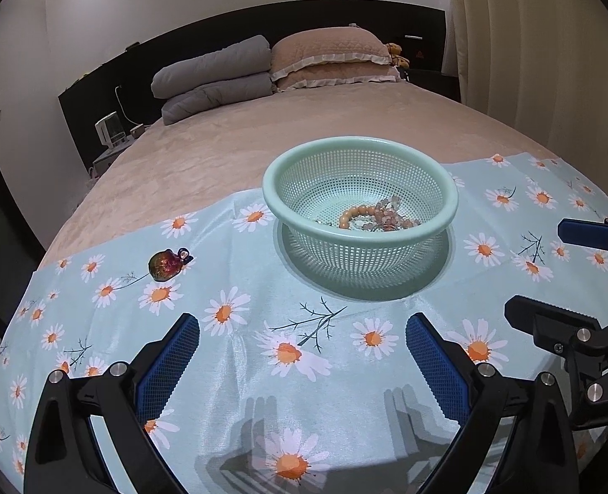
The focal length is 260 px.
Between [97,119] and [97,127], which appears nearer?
[97,127]

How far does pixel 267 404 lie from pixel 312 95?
1.08 m

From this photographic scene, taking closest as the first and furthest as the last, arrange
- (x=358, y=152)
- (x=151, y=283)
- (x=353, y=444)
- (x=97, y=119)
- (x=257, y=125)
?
(x=353, y=444) → (x=151, y=283) → (x=358, y=152) → (x=257, y=125) → (x=97, y=119)

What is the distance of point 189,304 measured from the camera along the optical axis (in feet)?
0.83

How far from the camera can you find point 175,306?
253 millimetres

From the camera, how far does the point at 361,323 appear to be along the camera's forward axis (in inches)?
8.63

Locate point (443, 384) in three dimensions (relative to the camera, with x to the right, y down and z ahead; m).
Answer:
(0.049, 0.049, 0.072)

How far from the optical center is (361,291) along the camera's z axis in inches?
9.53

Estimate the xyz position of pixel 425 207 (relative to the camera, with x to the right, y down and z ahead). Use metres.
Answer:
(0.150, -0.048, 0.290)

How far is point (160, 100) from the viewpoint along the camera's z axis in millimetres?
1112

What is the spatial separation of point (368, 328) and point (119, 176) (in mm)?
813

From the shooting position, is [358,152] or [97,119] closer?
[358,152]

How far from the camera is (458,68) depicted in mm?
1115

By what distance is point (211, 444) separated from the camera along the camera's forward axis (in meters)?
0.14

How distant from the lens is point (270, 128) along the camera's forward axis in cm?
63.5

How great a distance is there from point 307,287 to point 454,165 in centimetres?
35.3

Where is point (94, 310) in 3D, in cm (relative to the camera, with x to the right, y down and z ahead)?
(-28.3, 8.8, 25.5)

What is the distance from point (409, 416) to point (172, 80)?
4.719 ft

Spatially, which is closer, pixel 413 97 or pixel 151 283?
pixel 151 283

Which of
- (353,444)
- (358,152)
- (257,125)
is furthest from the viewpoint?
(257,125)

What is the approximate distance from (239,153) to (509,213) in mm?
524

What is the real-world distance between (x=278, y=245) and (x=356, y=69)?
1.26 meters

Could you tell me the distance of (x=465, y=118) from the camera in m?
0.61
